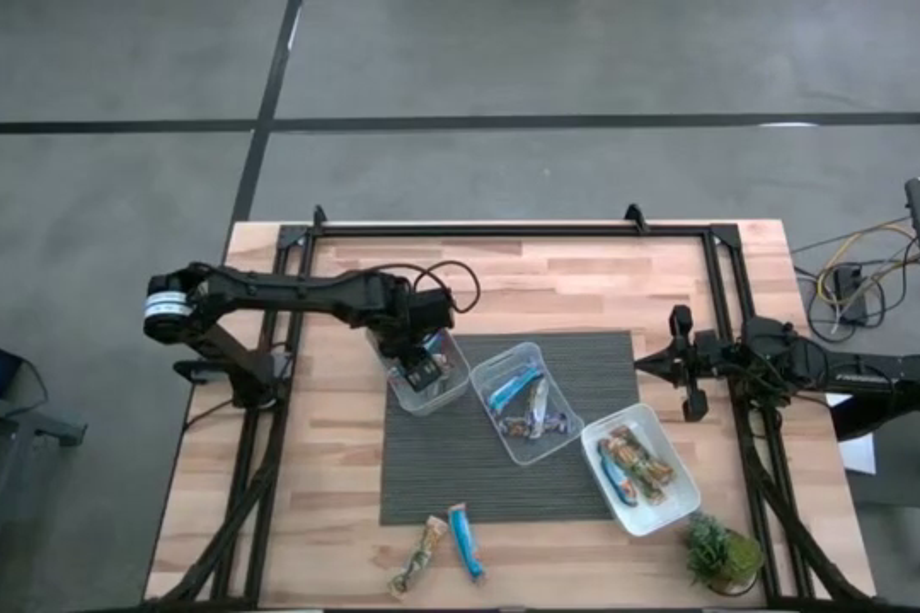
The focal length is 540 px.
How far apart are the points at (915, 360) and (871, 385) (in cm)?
7.7
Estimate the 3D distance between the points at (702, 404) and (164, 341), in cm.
75.5
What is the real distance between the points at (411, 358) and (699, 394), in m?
0.458
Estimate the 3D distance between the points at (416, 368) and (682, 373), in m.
0.422
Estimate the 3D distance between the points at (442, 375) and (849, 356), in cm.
64.3
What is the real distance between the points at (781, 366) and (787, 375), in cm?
1.7
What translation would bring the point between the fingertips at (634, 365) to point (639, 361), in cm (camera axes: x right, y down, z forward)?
0.7, -0.6, -0.5
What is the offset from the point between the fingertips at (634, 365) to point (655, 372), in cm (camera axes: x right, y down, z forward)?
3.1, 1.0, -0.8
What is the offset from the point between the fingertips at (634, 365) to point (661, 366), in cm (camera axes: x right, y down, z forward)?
3.9, 0.1, -1.9
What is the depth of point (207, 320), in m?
0.679
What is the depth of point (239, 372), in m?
0.866
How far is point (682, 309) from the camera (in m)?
0.899
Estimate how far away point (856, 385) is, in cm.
88.8
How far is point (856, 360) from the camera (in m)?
0.844
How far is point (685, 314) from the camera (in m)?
0.895
